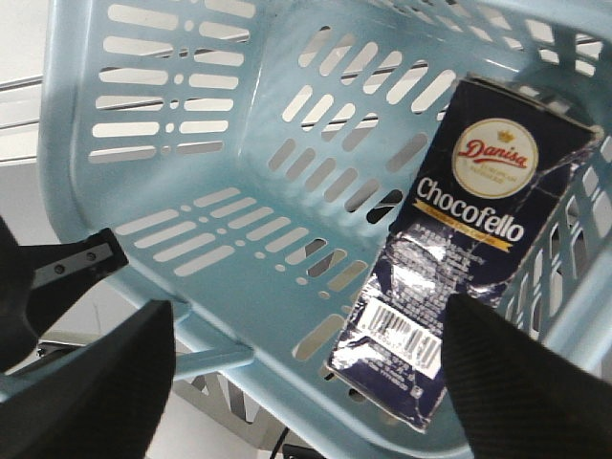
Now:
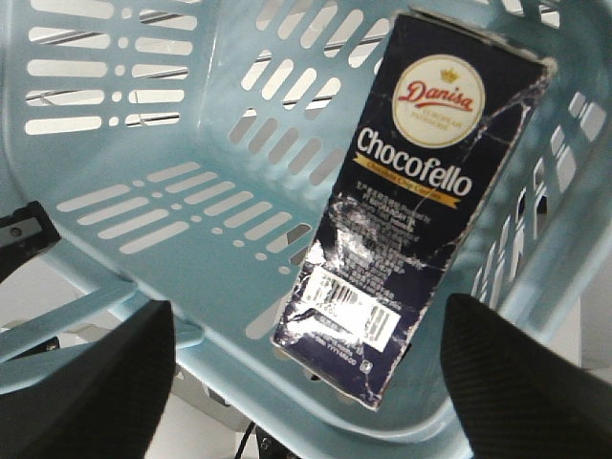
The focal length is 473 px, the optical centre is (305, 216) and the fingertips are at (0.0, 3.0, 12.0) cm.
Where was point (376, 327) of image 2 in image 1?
[428, 356]
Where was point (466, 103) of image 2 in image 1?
[520, 161]
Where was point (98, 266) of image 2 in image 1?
[155, 287]
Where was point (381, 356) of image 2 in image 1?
[431, 383]
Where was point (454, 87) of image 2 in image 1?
[510, 146]
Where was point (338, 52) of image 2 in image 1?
[377, 89]
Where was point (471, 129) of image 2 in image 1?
[525, 184]
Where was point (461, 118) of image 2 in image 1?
[516, 173]
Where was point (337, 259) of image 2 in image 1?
[392, 292]
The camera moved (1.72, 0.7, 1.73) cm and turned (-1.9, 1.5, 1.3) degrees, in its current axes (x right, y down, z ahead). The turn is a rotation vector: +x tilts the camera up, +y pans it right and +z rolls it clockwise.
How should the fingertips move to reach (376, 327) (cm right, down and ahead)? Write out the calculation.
Same point in image 1: (428, 356)
Lens distortion: small
Without the rotation = (428, 356) rotated by (1.9, -1.5, -1.3) degrees = (417, 336)
Parallax in x = 417 - 376 = 41 px
Pixels from centre = 417 - 305 = 112 px
Depth = (focal length * move right - pixels from centre * move ahead) / parallax = (473 * 1.72 - 112 * 1.73) / 41 = (813.56 - 193.76) / 41 = 619.8 / 41 = 15.1 cm
Right of the camera = (x - centre x) * depth / focal length = (376 - 305) * 15.1 / 473 = 2.3 cm
Down from the camera = (y - centre y) * depth / focal length = (327 - 216) * 15.1 / 473 = 3.5 cm
From the fingertips = (right, down, depth) - fingertips = (2.3, 3.5, 15.1) - (0.0, 3.0, 12.0) = (2.3, 0.5, 3.1) cm
Between the fingers? no
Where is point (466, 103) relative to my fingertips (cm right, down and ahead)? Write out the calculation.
Same point in image 1: (520, 161)
Lens distortion: small
Without the rotation = (520, 161) rotated by (1.9, -1.5, -1.3) degrees = (505, 141)
Parallax in x = 505 - 466 = 39 px
Pixels from centre = 505 - 305 = 200 px
Depth = (focal length * move right - pixels from centre * move ahead) / parallax = (473 * 1.72 - 200 * 1.73) / 39 = (813.56 - 346) / 39 = 467.56 / 39 = 12.0 cm
Right of the camera = (x - centre x) * depth / focal length = (466 - 305) * 12.0 / 473 = 4.1 cm
Down from the camera = (y - centre y) * depth / focal length = (103 - 216) * 12.0 / 473 = -2.9 cm
From the fingertips = (right, down, depth) - fingertips = (4.1, -2.9, 12.0) - (0.0, 3.0, 12.0) = (4.1, -5.9, 0.0) cm
Between the fingers? no
